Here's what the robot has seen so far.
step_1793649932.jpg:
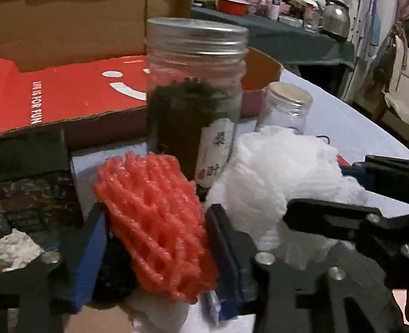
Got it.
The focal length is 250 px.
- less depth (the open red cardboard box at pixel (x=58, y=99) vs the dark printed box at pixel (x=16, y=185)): The dark printed box.
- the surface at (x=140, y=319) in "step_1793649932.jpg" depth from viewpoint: 11.9 cm.
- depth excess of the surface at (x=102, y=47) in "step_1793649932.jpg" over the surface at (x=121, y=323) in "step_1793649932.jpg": 27.6 cm.
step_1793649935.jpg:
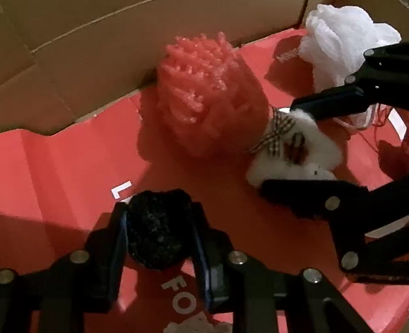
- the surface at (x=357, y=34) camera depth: 13.2 cm.
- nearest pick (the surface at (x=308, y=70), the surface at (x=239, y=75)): The surface at (x=239, y=75).
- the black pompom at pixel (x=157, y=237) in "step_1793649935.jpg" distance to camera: 10.3 cm.
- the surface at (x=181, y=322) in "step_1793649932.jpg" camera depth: 11.9 cm.
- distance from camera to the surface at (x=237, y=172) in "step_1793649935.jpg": 15.3 cm.
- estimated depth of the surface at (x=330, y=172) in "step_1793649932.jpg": 12.4 cm.
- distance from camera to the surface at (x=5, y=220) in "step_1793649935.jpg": 9.8 cm.
